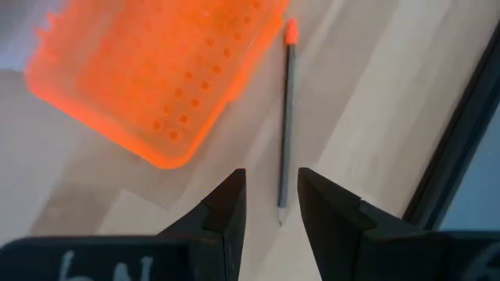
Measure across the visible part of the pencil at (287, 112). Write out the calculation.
True size: about 18.2 cm
Endpoints: (283, 221), (292, 19)
Apparent size = sqrt((292 - 283)^2 + (221 - 19)^2) = 202 px
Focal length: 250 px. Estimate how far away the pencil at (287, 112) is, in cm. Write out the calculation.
Distance = focal length * true size / apparent size = 250 * 18.2 / 202 = 22.5 cm
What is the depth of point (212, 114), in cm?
19.3
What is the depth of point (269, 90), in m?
0.228
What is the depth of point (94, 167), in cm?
21.3
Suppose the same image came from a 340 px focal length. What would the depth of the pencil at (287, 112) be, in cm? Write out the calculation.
Distance = focal length * true size / apparent size = 340 * 18.2 / 202 = 30.6 cm
